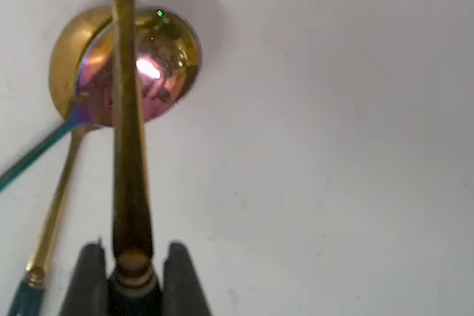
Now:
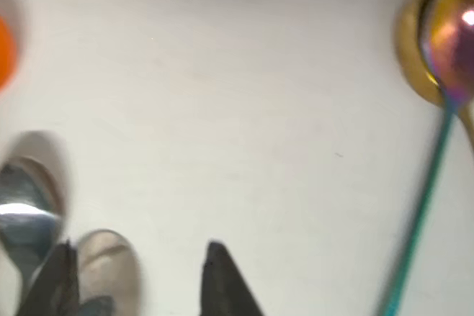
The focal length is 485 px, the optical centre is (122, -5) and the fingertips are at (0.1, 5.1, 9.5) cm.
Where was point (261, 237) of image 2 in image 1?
out of view
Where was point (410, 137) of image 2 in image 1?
[21, 130]
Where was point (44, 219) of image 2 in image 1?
out of view
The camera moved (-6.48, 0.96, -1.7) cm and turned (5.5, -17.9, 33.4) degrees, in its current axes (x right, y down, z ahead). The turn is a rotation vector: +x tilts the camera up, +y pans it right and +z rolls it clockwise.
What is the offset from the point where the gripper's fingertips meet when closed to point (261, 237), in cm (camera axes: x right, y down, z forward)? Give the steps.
Match in image 1: out of view, so can't triangulate
Estimated depth ≈ 20.9 cm
Right of the camera ≈ 6.0 cm
Down from the camera ≈ 9.8 cm
From the fingertips = (right, down, depth) - fingertips = (6.0, 9.8, 20.9) - (0.1, 5.1, 9.5) = (5.9, 4.7, 11.4) cm
If I closed now, would that point be between the fingertips? no
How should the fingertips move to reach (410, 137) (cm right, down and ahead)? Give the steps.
Match in image 1: (21, 130)
Lens distortion: small
With the camera's turn undone = (21, 130) rotated by (-5.5, 17.9, -33.4) degrees = (274, 172)
Shift in x = 274 - 410 = -136 px
Pixels from centre = 274 - 122 = 152 px
Depth = (focal length * move right - pixels from centre * move ahead) / shift = (485 * (-6.48) - 152 * (-1.7)) / (-136) = (-3142.8 - (-258.4)) / (-136) = -2884.4 / (-136) = 21.2 cm
Right of the camera ≈ 12.6 cm
Down from the camera ≈ 5.8 cm
From the fingertips = (right, down, depth) - fingertips = (12.6, 5.8, 21.2) - (0.1, 5.1, 9.5) = (12.5, 0.7, 11.7) cm
If I closed now, would that point be between the fingertips? no
